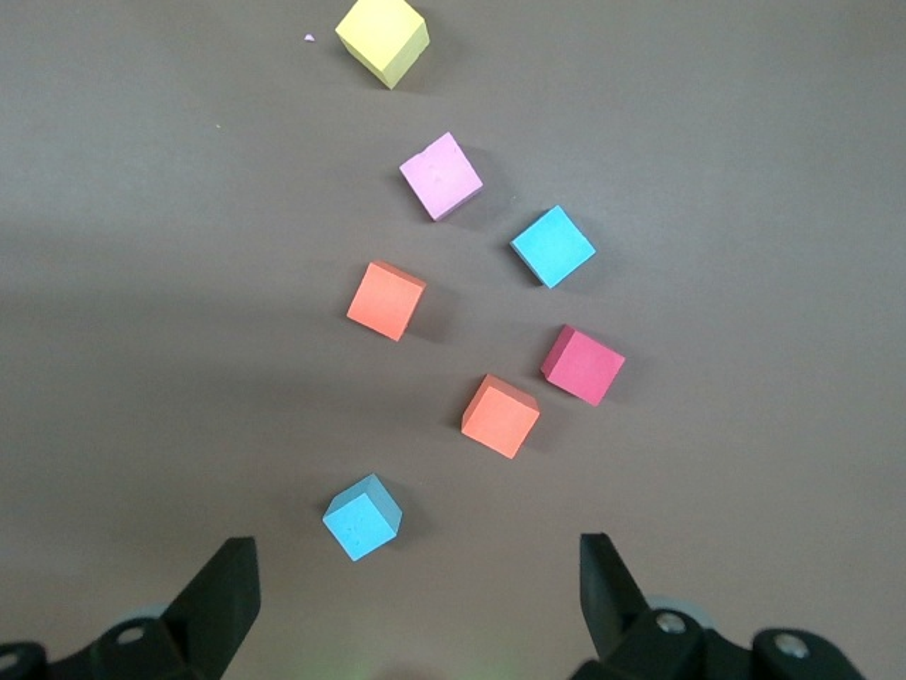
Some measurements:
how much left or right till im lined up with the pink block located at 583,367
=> It comes to 14.5 cm right.
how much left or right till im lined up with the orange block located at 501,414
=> It comes to 6.2 cm right.
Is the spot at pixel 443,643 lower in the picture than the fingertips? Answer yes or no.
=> Yes.
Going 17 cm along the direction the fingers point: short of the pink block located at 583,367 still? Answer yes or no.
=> Yes
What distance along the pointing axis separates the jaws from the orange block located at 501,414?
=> 40.5 cm ahead.
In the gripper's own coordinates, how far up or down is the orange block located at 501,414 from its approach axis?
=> It's 6.3 cm down in the gripper's frame.
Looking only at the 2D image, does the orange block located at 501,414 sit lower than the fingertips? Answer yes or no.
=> No.
